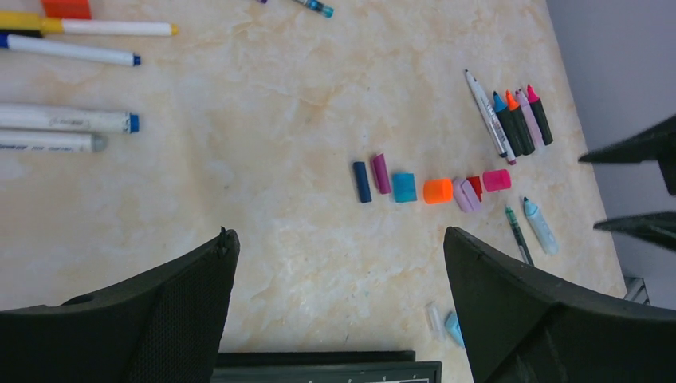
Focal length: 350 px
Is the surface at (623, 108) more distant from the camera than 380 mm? yes
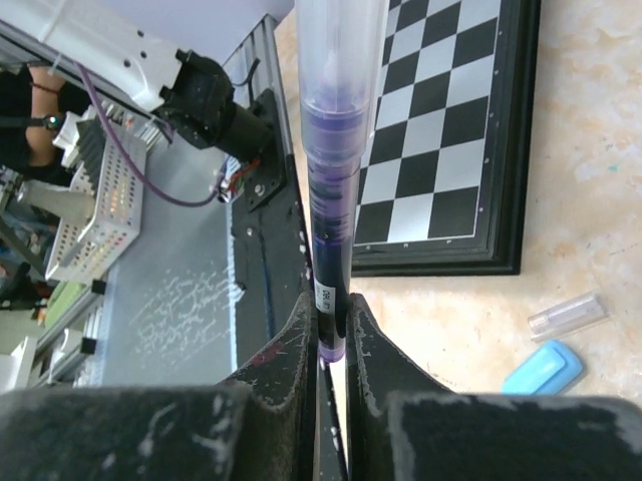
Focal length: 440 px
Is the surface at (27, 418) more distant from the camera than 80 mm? no
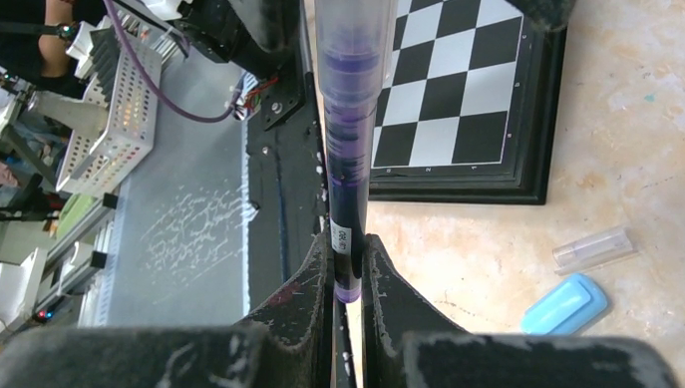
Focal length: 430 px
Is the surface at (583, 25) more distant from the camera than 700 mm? no
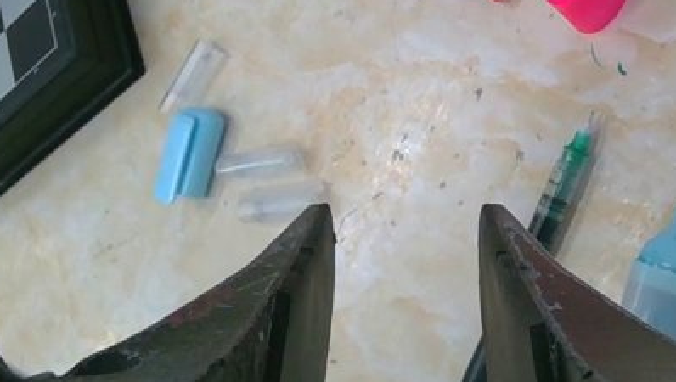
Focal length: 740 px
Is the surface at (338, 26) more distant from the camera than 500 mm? no
